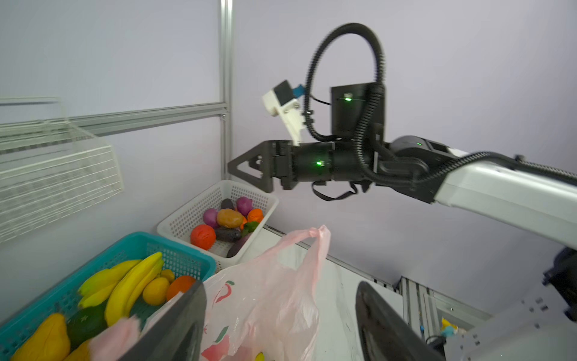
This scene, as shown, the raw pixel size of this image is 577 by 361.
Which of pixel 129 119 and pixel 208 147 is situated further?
pixel 208 147

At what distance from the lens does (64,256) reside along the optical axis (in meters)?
0.448

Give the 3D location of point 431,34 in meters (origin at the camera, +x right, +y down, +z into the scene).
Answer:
(0.325, -0.294, 0.442)

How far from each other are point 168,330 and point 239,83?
0.736 m

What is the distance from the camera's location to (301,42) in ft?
1.862

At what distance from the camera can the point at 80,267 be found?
0.482m

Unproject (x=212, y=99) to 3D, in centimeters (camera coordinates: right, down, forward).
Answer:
(-24.3, -25.1, 69.6)

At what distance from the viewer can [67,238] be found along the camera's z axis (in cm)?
44.5

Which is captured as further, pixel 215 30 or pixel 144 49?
pixel 215 30

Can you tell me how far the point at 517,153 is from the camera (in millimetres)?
449

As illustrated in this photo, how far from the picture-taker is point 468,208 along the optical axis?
0.229 meters

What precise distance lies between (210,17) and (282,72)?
10.11 inches

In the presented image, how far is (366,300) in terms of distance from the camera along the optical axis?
85 millimetres

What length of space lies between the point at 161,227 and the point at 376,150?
0.597 metres

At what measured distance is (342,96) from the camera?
0.254 meters

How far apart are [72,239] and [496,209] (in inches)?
29.42

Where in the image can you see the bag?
(268, 312)
